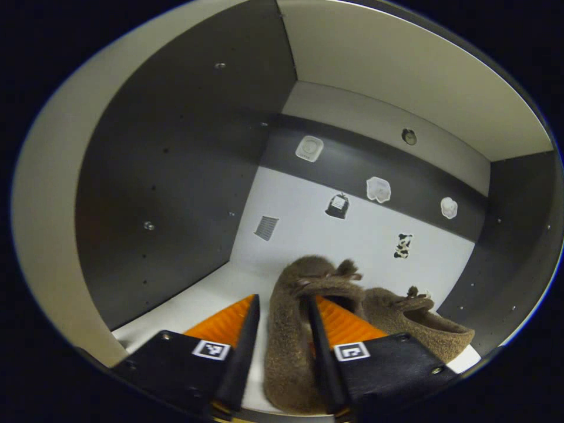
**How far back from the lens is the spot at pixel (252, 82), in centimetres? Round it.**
16 cm or so.

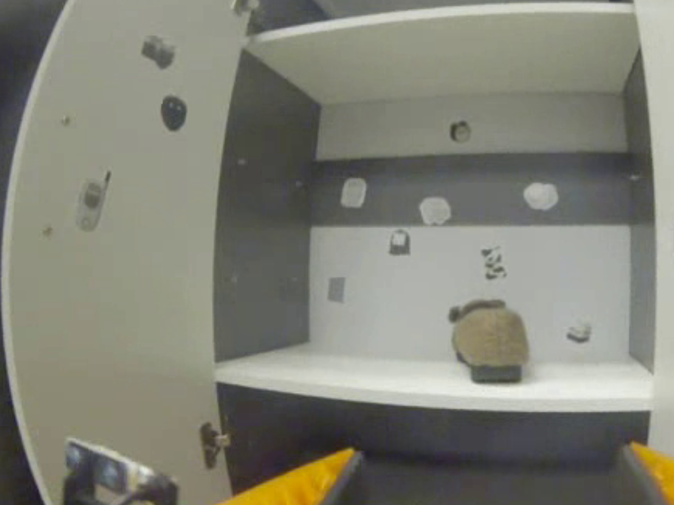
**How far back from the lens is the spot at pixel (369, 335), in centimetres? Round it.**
80 cm or so.

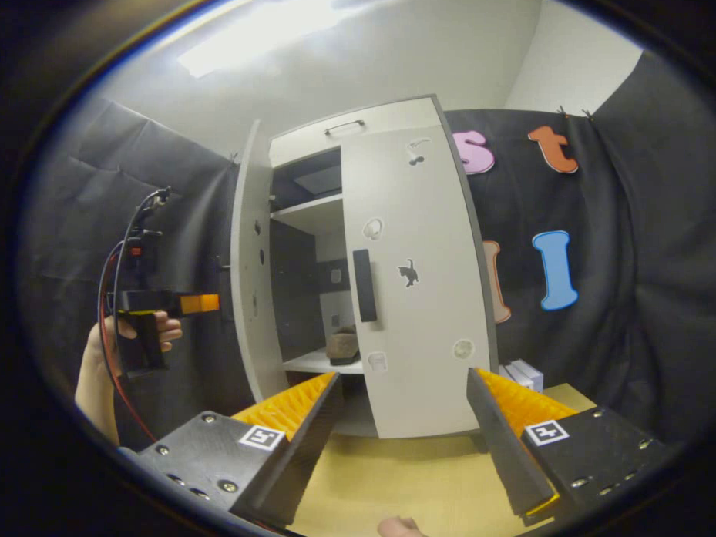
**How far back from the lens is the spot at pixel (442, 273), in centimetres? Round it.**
47 cm or so.

